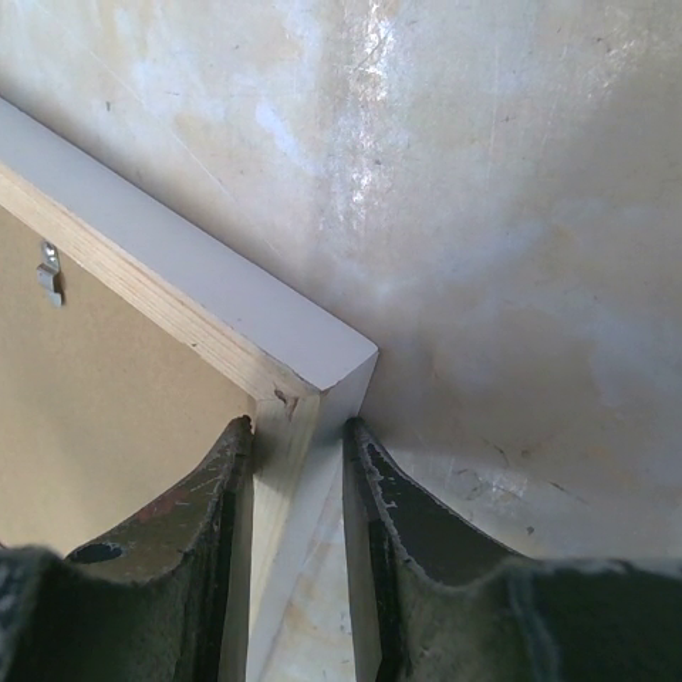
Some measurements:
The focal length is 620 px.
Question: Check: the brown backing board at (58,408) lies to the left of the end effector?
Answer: Yes.

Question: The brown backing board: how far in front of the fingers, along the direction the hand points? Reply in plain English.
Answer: I'd say 5.2 cm.

